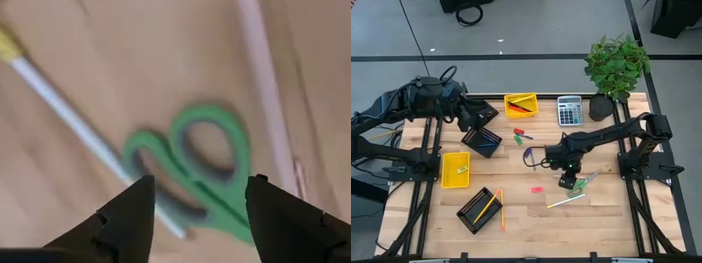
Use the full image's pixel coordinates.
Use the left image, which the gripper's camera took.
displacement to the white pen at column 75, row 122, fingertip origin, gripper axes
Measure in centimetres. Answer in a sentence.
Move the gripper 7.0 centimetres left, 0.3 centimetres up and 7.0 centimetres forward.
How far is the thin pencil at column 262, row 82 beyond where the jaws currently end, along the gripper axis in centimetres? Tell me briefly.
The thin pencil at column 262, row 82: 3.9 centimetres.
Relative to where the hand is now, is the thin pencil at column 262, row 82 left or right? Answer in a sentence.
That's right.
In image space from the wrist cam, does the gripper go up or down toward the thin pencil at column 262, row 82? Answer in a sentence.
Camera frame says up.
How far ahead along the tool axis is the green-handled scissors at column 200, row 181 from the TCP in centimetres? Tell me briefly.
About 5.1 centimetres, forward only.
